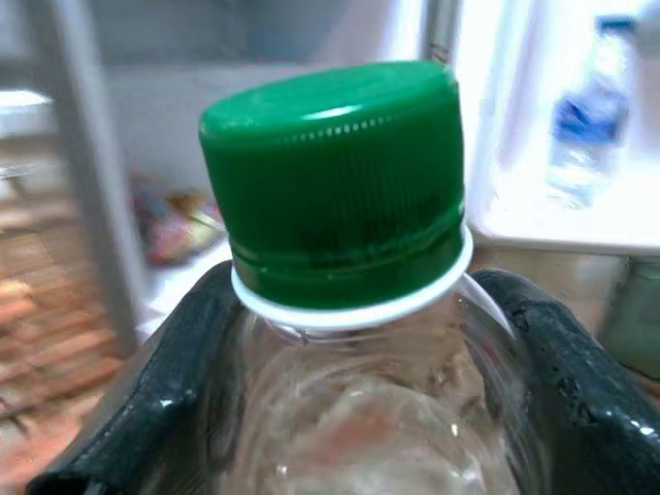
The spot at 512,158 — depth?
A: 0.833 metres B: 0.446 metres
B: 0.446 metres
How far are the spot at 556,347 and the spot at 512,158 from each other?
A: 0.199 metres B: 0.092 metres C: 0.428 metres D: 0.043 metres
C: 0.428 metres
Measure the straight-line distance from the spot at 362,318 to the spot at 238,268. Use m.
0.021 metres
